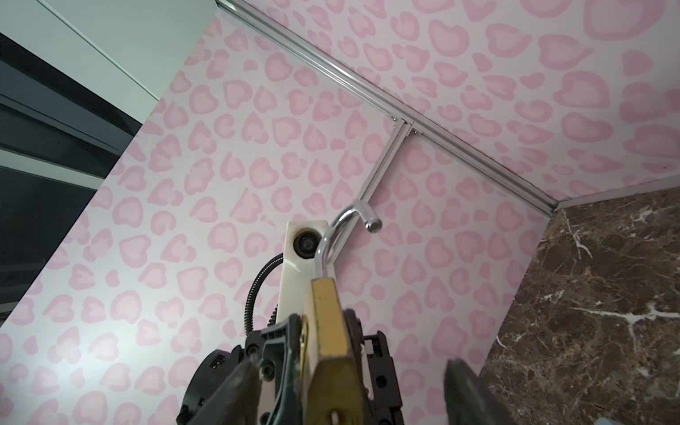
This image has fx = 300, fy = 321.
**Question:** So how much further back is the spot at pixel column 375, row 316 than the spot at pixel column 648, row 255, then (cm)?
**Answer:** ~29.6 cm

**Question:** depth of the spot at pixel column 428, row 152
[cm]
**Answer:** ~74.6 cm

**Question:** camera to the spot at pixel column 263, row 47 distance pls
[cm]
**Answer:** ~77.2 cm

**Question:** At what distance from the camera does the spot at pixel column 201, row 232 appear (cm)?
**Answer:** ~72.2 cm

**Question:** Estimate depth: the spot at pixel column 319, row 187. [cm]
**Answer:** ~73.5 cm

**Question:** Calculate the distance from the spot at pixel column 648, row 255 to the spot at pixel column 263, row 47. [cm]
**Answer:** ~86.1 cm

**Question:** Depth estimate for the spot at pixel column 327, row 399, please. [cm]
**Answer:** ~9.2 cm

